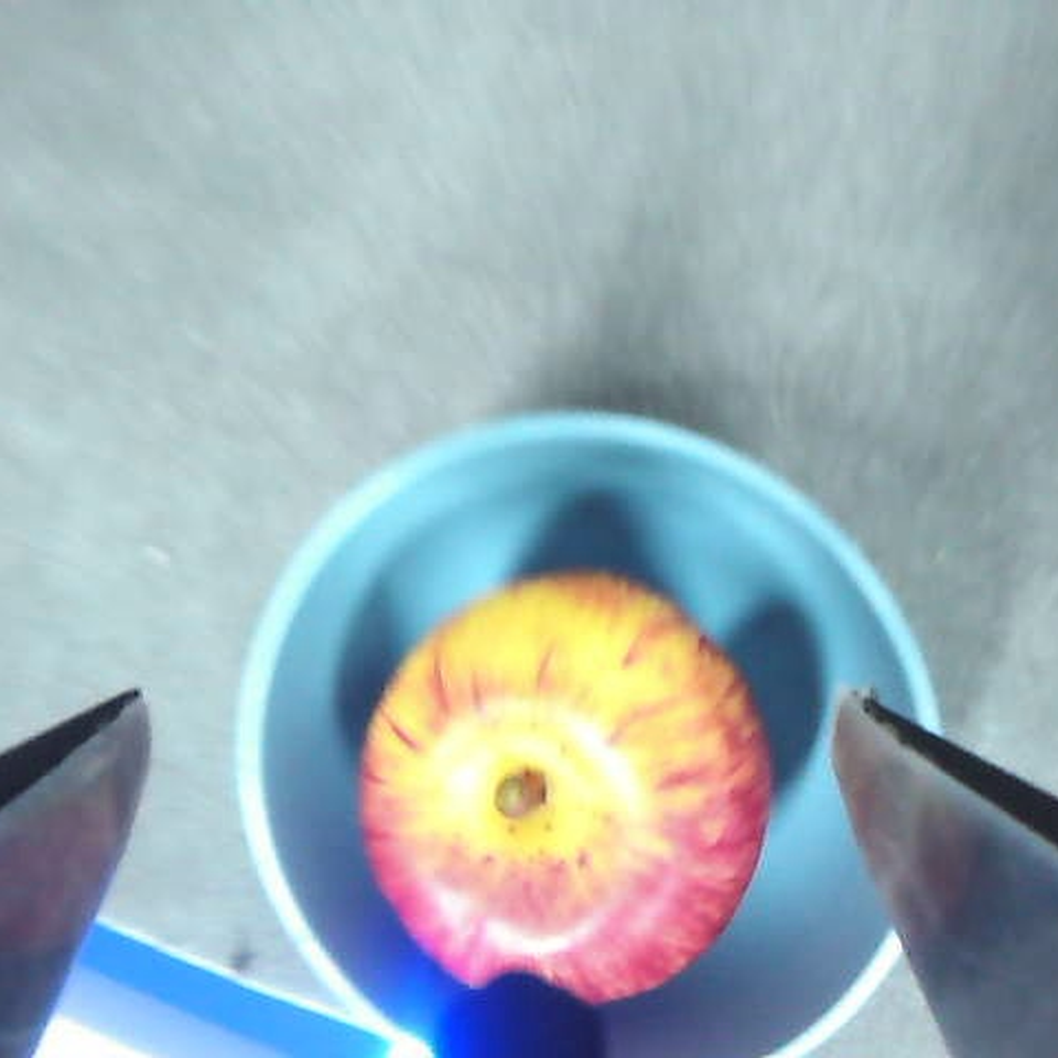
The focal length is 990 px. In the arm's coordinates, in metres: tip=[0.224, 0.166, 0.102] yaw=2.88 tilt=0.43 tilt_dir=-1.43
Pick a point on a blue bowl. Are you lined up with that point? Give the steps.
Blue bowl: at (298, 660)
Going straight down, the gripper lands at: (533, 689)
Error right in the picture ≈ -0.048 m
Error up in the picture ≈ 0.002 m
Picture right, in the arm's axes = (cos(yaw), sin(yaw)) = (cos(2.88), sin(2.88)) = (-0.966, 0.259)
Picture up, in the arm's axes = (-sin(yaw), cos(yaw)) = (-0.259, -0.966)
Move = error right × picture right + error up × picture up = -0.048 × (-0.966, 0.259) + 0.002 × (-0.259, -0.966) = (0.046, -0.014) m
Target = tip + move = (0.224, 0.166) + (0.046, -0.014) = (0.270, 0.152) m
Length of the move = √(0.046² + (-0.014)²) = 0.048 m
Lined up (within 0.02 m)? 0.048 ≥ 0.02, so no
